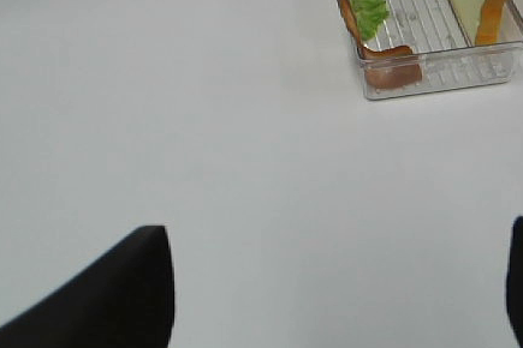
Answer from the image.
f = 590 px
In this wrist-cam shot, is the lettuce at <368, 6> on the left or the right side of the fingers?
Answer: right
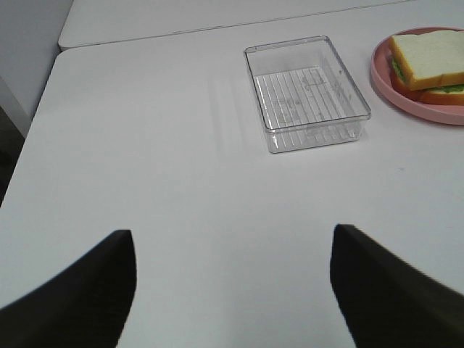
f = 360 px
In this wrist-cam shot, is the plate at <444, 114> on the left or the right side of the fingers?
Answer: right
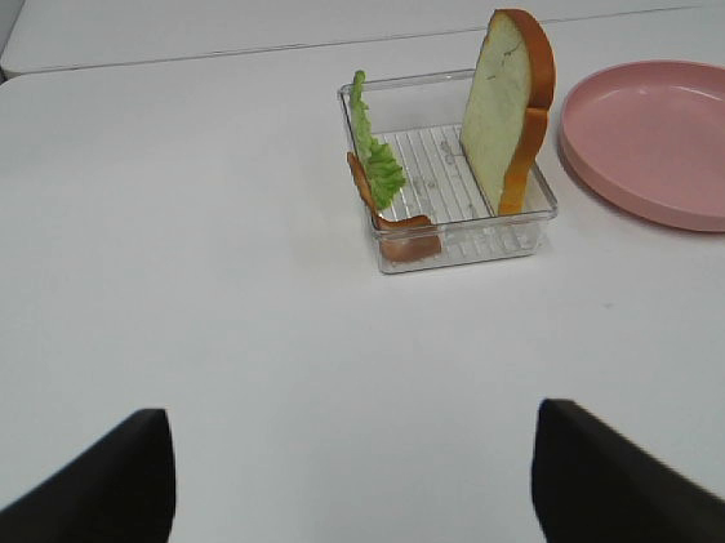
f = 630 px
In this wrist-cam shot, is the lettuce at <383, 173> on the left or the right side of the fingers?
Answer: right
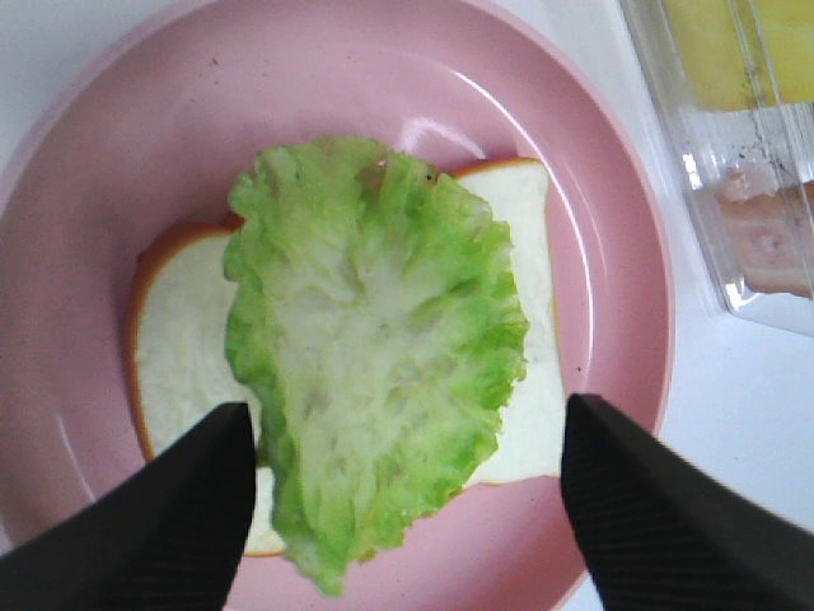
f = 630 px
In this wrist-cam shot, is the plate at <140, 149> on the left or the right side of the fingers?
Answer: left
